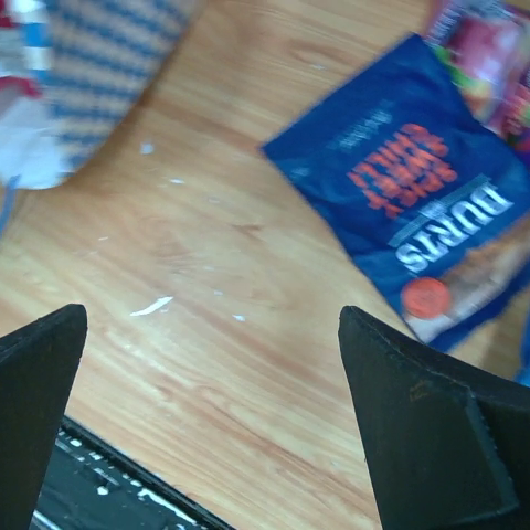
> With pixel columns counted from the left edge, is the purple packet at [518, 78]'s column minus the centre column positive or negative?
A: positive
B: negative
A
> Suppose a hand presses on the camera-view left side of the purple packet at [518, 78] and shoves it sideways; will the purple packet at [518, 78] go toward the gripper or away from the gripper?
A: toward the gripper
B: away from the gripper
B
